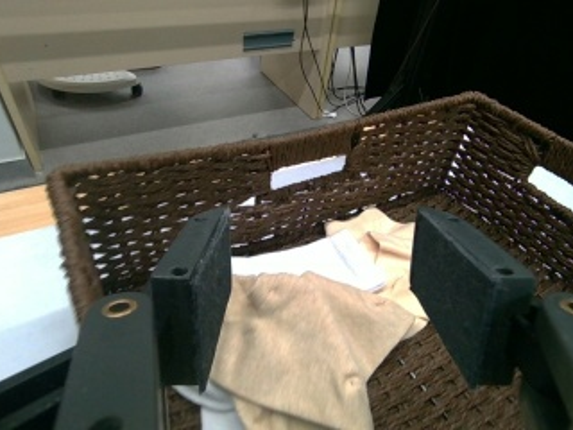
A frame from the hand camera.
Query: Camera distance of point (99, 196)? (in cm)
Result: 25.6 cm
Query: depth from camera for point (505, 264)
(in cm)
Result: 7.5 cm
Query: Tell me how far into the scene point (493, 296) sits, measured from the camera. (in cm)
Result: 7.1 cm
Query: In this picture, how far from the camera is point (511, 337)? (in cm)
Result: 7.3 cm
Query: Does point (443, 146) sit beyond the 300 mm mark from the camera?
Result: yes
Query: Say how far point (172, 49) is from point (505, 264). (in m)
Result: 1.502 m
